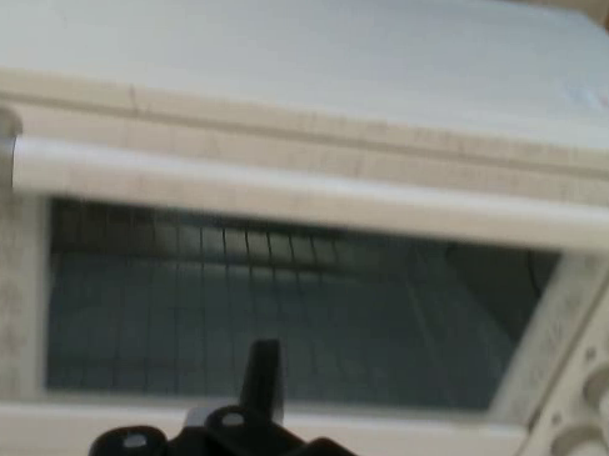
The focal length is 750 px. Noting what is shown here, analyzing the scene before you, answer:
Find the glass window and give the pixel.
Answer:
(284,316)

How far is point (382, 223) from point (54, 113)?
182mm

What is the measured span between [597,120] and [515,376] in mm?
176

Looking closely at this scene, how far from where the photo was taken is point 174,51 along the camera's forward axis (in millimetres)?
449

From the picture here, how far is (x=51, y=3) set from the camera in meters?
0.47

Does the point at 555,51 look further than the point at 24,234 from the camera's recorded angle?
Yes

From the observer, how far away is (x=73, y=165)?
1.197ft

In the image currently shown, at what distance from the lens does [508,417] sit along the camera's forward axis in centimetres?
51.8

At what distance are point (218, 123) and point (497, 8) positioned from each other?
1.331 ft

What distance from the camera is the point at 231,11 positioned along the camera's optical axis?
0.54 metres

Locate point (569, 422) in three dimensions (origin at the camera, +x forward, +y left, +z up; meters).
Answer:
(0.519, -0.181, -0.133)

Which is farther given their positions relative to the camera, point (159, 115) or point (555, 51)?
point (555, 51)

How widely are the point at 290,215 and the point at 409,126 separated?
0.306 ft

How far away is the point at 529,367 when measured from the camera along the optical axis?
496mm

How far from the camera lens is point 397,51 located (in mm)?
537

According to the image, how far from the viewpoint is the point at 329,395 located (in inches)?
19.94

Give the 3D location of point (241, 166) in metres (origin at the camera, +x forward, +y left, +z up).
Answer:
(0.429, 0.036, 0.035)
